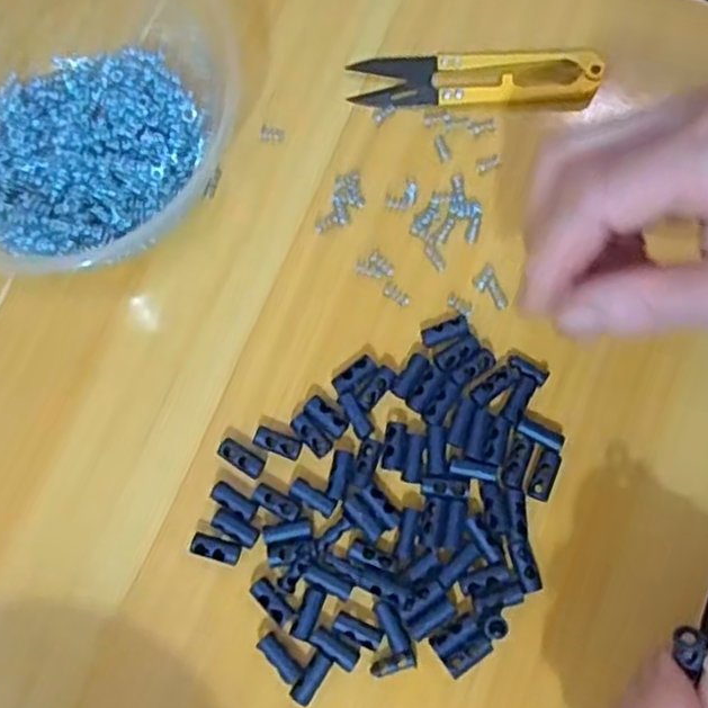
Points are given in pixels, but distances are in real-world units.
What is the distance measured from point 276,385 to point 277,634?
0.093 meters

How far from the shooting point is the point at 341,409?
0.979 ft

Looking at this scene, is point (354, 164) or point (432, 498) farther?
point (354, 164)

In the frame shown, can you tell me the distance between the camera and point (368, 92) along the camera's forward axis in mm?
338

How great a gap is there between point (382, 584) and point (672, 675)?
3.93 inches

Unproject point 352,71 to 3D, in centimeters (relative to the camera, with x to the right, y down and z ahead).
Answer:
(0.0, -12.4, 33.9)

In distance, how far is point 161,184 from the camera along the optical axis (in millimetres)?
307

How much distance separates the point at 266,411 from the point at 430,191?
0.114m

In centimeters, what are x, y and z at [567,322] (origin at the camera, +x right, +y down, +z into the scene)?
(7.0, -1.0, 25.3)

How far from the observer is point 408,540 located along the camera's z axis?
285 millimetres

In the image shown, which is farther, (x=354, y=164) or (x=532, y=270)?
(x=354, y=164)

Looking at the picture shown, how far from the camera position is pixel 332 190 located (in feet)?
1.064

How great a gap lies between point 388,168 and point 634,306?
0.422 ft

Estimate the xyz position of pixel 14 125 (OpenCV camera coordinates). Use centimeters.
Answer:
(-14.0, -9.4, 32.0)

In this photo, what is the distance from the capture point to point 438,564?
0.282m

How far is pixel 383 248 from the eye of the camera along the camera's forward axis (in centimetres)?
31.9

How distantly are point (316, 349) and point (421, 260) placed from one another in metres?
0.057

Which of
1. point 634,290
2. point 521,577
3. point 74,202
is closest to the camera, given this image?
point 634,290

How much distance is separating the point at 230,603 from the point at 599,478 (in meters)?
0.146

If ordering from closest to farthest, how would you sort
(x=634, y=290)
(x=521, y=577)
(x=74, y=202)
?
(x=634, y=290), (x=521, y=577), (x=74, y=202)

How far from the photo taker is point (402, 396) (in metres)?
0.299

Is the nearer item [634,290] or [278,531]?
[634,290]

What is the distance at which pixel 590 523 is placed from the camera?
29.2cm
